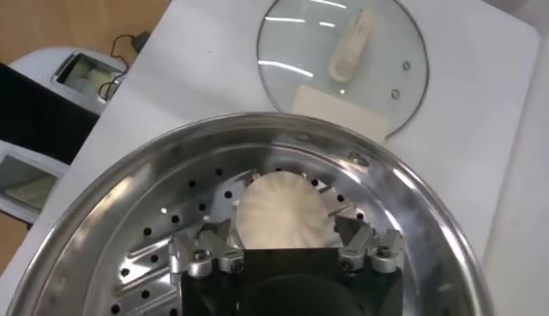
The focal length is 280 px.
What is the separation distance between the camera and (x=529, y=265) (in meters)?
0.41

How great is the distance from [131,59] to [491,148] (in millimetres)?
1276

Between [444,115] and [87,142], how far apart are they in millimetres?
539

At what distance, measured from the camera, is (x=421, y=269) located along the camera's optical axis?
22.9cm

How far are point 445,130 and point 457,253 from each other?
1.027 ft

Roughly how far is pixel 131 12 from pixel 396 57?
1228 mm

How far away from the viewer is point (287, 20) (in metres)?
0.45

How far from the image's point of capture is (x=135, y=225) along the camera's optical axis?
237mm

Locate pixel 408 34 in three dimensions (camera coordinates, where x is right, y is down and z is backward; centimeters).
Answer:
(22.4, -21.7, -47.5)

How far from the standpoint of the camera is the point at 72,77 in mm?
965

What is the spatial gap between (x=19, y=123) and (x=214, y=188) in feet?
2.38

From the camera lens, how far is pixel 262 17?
0.45 meters

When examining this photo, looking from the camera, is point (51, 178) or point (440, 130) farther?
point (51, 178)

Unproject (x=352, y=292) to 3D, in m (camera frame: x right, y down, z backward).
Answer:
(0.035, 0.060, -0.131)

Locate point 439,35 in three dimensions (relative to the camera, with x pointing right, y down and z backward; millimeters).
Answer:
(282, -220, -484)

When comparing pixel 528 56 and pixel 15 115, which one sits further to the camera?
pixel 15 115

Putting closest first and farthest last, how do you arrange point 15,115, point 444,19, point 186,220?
1. point 186,220
2. point 444,19
3. point 15,115

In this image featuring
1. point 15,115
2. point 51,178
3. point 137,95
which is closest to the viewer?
point 137,95

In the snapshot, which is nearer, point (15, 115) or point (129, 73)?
point (129, 73)

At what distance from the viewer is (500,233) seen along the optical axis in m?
0.42

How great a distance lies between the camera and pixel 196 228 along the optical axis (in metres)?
0.25

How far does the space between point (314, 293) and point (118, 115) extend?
1.259 feet

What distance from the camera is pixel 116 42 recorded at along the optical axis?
1.19 metres
